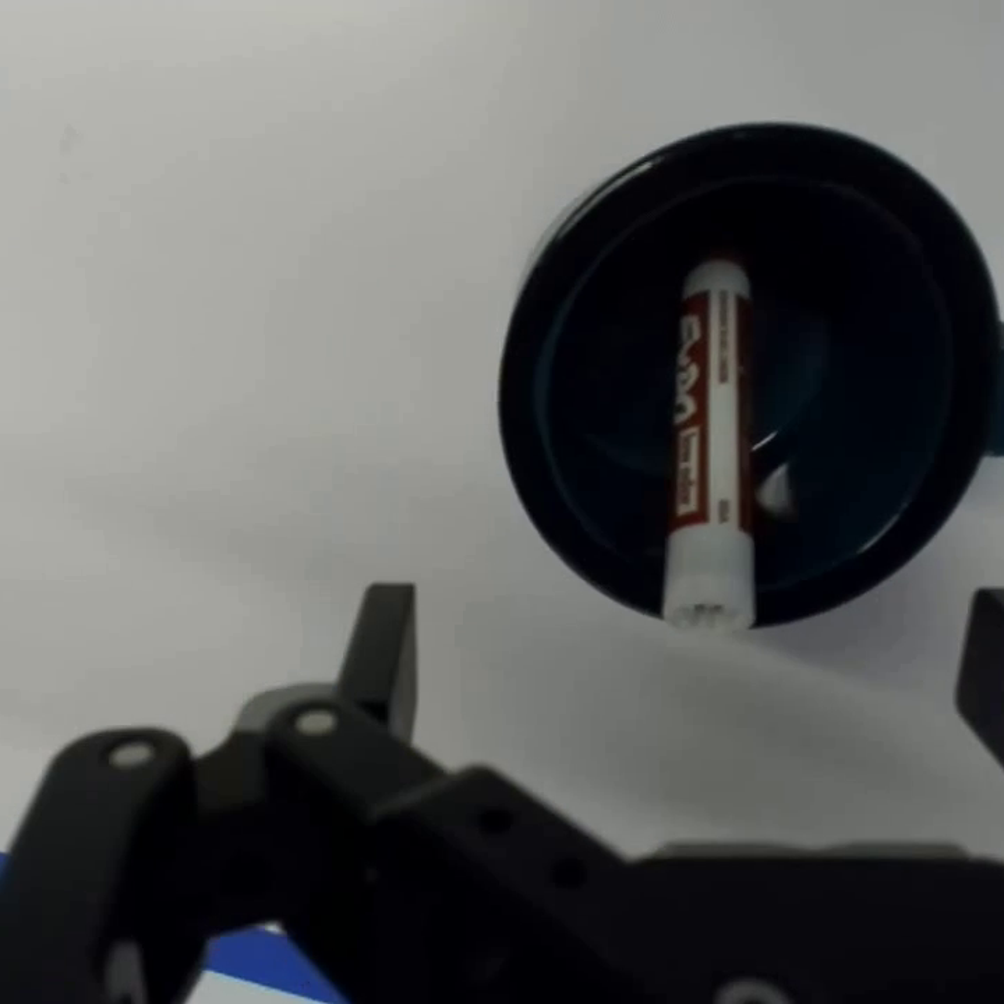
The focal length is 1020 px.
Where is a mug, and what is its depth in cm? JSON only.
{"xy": [907, 385], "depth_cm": 23.8}
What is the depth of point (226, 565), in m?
0.314
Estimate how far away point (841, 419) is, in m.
0.258
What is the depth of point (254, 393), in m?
0.298
